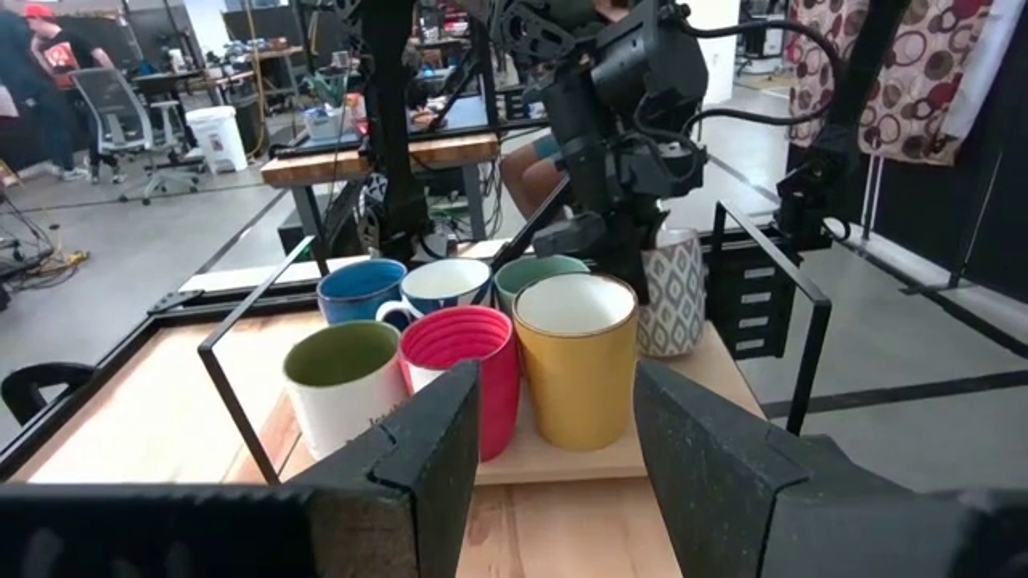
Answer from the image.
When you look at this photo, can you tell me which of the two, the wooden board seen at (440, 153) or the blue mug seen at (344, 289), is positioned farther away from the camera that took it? the wooden board
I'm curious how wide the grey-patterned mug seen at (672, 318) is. approximately 51 mm
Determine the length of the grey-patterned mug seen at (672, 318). approximately 117 mm
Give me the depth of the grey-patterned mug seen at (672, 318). approximately 476 mm
